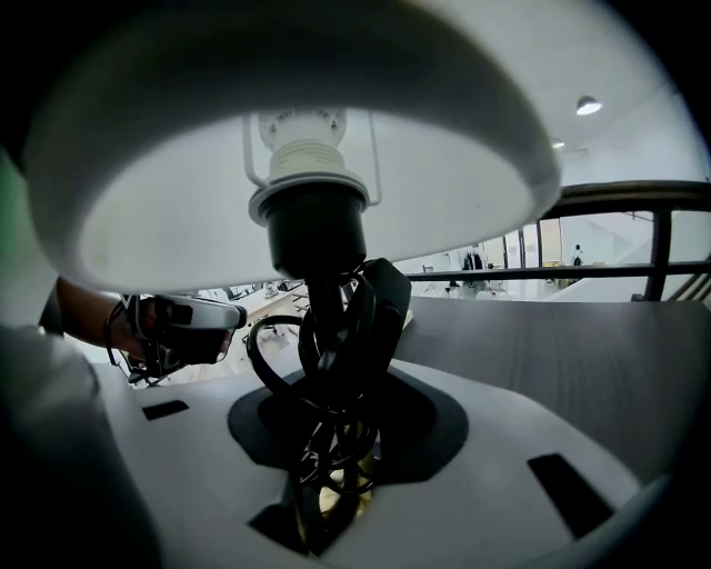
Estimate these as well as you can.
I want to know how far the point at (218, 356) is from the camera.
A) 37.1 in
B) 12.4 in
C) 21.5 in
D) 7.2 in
D) 7.2 in
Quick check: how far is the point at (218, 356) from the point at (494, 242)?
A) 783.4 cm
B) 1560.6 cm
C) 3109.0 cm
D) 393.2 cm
A) 783.4 cm
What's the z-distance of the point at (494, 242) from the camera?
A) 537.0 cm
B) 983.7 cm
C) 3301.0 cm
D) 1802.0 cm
A) 537.0 cm
